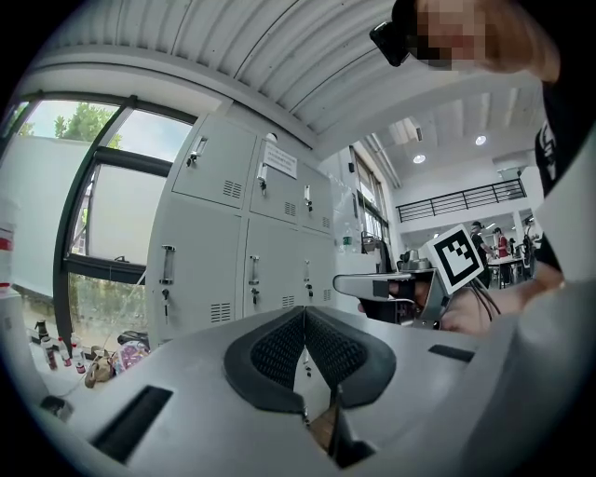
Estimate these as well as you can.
- Pick the farther one: the spot at pixel (245,203) or the spot at pixel (297,127).
(1) the spot at pixel (297,127)
(2) the spot at pixel (245,203)
- 1
- Of the spot at pixel (345,181) and the spot at pixel (253,218), which has the smaller depth?
(1) the spot at pixel (253,218)
(2) the spot at pixel (345,181)
- 1
- Give me the difference in range between the spot at pixel (264,129) and the spot at pixel (333,331), the first being farther.
(1) 0.554m
(2) 1.151m
(3) 2.392m
- 2
- camera to the spot at pixel (207,267) distance pls
(1) 0.396m
(2) 0.110m
(3) 0.208m
- 1
- Length of the straight line joining the spot at pixel (264,129) and the spot at pixel (253,218)?
(1) 1.266m
(2) 2.416m
- 1
- Measure how far the spot at pixel (245,203) and the spot at pixel (297,127) are from each other.
(1) 3.562m
(2) 5.488m
(3) 1.500m
(4) 2.311m
- 3
